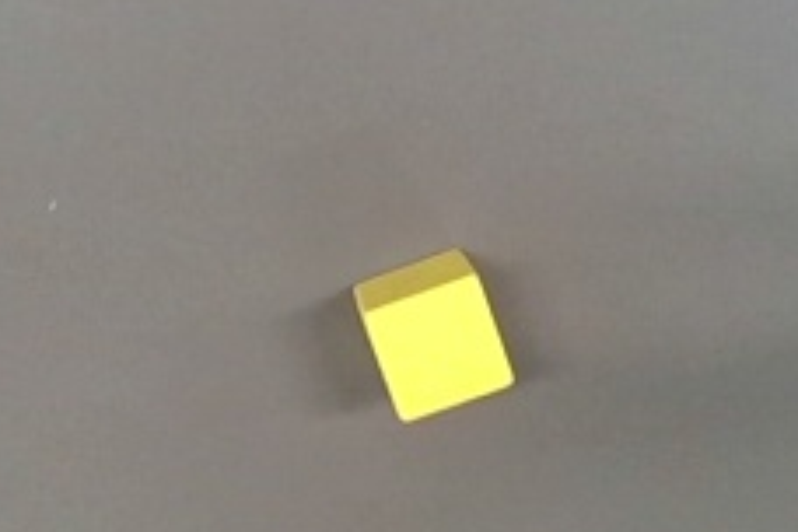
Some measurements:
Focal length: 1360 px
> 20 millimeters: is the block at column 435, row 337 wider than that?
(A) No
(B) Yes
B
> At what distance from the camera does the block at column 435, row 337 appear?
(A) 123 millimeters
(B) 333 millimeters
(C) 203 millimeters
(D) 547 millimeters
D
